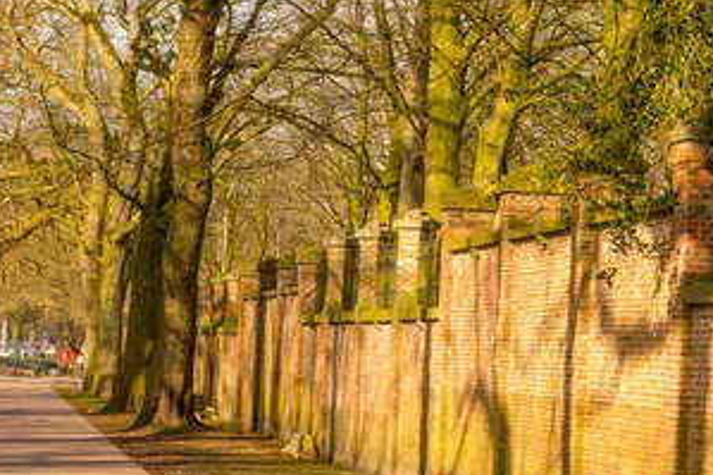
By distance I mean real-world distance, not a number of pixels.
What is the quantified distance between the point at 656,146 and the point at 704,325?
3580 millimetres

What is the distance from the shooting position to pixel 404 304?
25.5 metres

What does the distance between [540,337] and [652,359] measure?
3.24 m

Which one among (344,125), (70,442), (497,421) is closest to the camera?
(497,421)

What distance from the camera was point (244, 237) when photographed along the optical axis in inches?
2877

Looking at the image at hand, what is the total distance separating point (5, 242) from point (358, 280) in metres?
34.4

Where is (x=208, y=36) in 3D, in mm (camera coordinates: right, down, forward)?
(-2379, -3225, 33553)

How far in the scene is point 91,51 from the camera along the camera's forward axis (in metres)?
48.9

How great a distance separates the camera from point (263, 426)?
38.2 meters

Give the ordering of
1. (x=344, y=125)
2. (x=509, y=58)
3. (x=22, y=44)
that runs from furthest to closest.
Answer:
(x=344, y=125) > (x=22, y=44) > (x=509, y=58)

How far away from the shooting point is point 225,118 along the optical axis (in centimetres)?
3399

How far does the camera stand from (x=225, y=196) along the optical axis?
58.7m

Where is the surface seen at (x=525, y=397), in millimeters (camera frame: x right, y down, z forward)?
(1579, 1492, 19575)

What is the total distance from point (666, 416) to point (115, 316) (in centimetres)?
3558

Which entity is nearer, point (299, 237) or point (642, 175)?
point (642, 175)

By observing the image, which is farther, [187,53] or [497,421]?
[187,53]

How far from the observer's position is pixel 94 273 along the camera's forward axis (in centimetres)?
5655

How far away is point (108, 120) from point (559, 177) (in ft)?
108

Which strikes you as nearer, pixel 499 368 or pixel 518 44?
pixel 499 368

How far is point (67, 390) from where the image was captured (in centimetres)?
6737

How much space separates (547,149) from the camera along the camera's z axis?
3252 cm

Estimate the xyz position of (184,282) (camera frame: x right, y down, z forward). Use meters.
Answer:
(-2.90, 0.76, 35.14)

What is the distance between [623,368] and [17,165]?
3711cm
